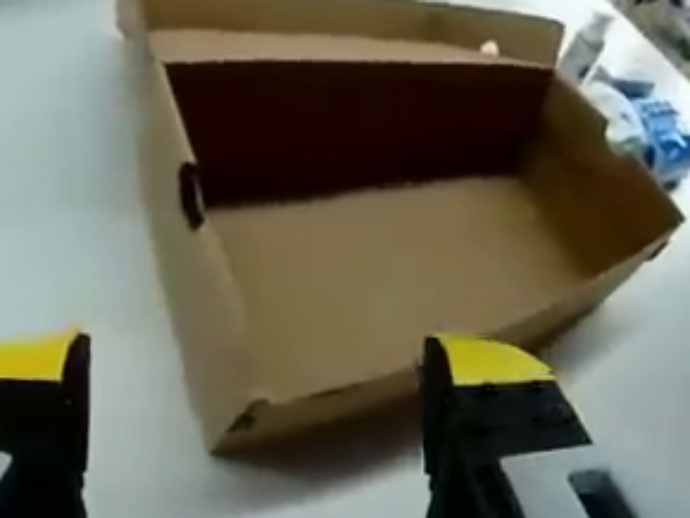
What distance is there between the open brown cardboard shoe box near 379,231 and the surface at 591,362? Reply in plain English.
Answer: Looks like 17.4cm.
Depth reading at the open brown cardboard shoe box near 379,231? Reply in plain English.
Answer: Looks like 30.4cm.
From the surface at 529,167, how far is the surface at 581,274? Reply in plain English.
Answer: I'd say 9.7cm.
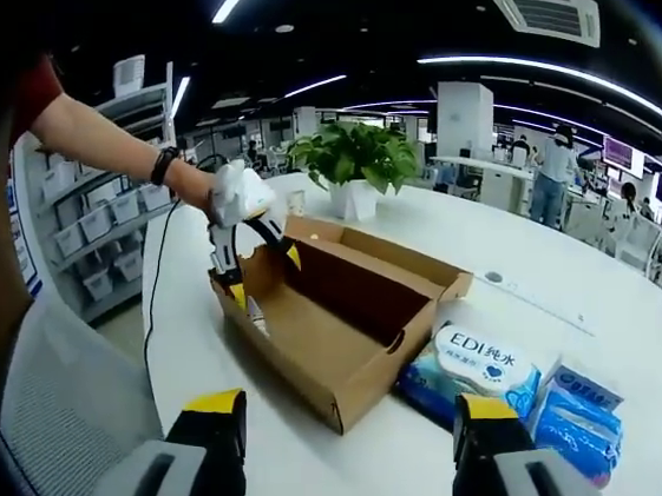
What distance is there between the plant near 351,158 and the open box near 328,317? Reply in plain English.
Answer: Looks like 43.2cm.
Depth reading at the plant near 351,158? Reply in plain English.
Answer: Looks like 62.3cm.
From the surface at 198,193, how far is the surface at 295,97? Reply in plain English.
Answer: I'd say 688.1cm.
